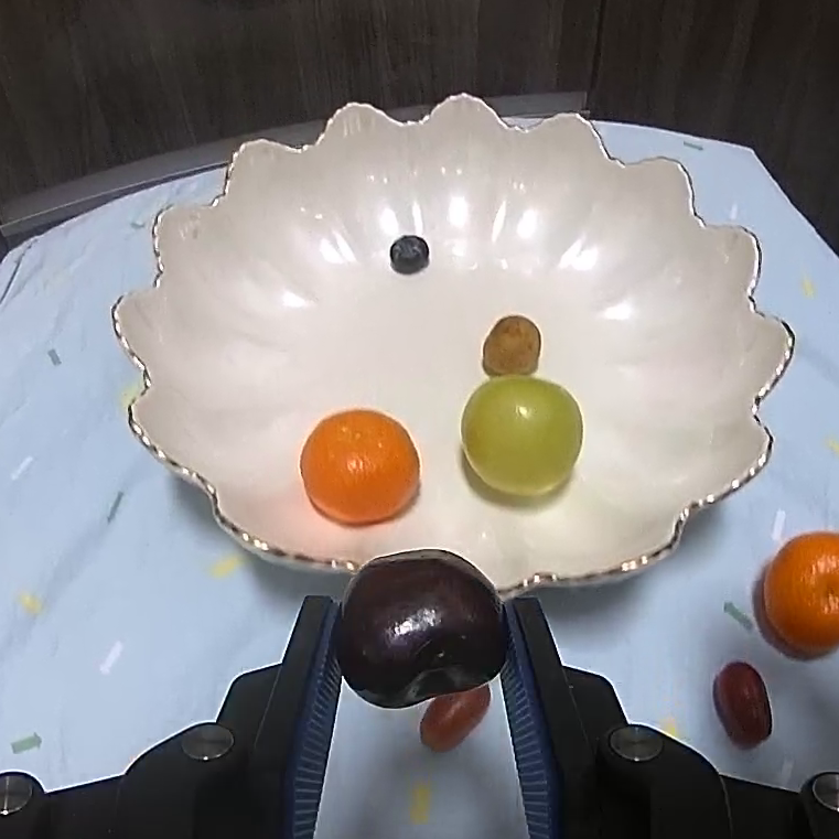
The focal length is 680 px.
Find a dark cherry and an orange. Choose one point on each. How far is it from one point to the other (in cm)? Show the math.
Dark cherry: at (418, 628), depth ≈ 10.7 cm
Orange: at (357, 459), depth ≈ 25.4 cm
Gap across the image ≈ 3.4 cm
Depth gap = 25.4 - 10.7 = 14.7 cm
Straight-line distance = sqrt(gap across the image^2 + depth gap^2) = sqrt(3.4^2 + 14.7^2) = 15.1 cm
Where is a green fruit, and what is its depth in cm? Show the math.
Pixel: (523, 425)
Edge pixels: (522, 375), (522, 496)
Apparent size = 496 - 375 = 121 px
Actual size ≈ 4.7 cm
Distance from the camera = focal length * actual size / apparent size = 680 * 4.7 / 121 = 26.4 cm
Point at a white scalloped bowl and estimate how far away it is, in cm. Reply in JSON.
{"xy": [277, 314], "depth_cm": 33.7}
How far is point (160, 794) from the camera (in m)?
0.067
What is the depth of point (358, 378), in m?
0.322
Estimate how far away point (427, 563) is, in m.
0.116
